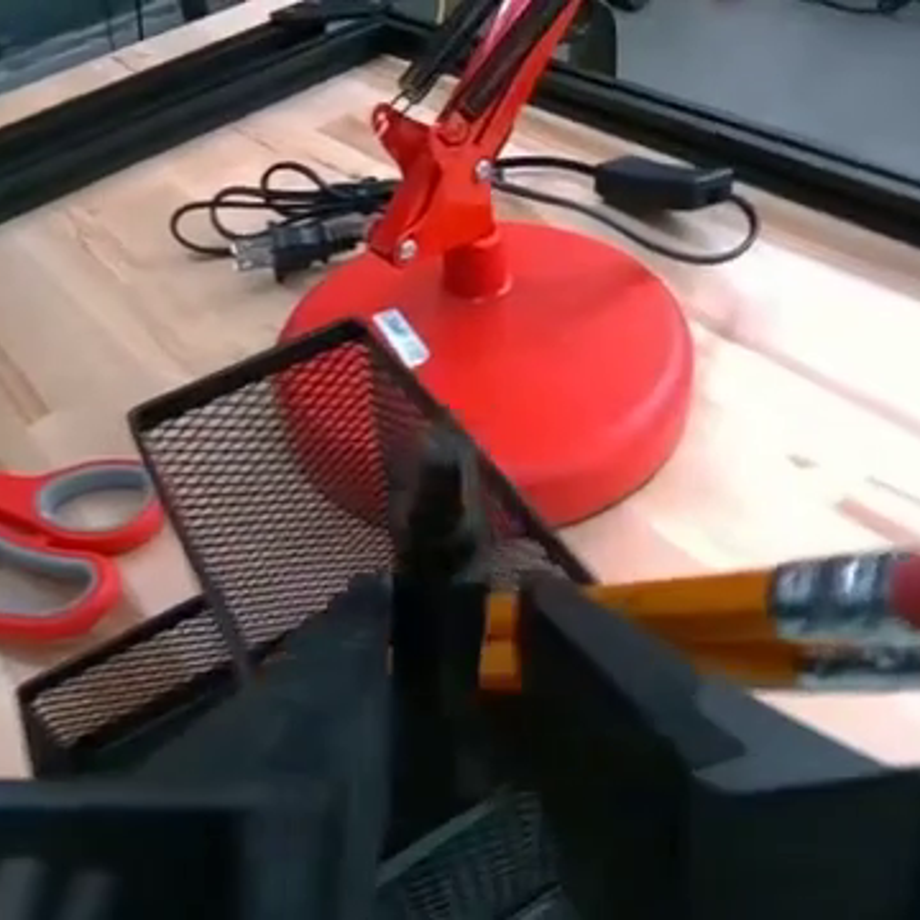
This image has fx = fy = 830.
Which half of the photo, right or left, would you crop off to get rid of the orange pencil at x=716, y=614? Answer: right
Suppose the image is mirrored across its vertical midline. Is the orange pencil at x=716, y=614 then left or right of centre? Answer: left
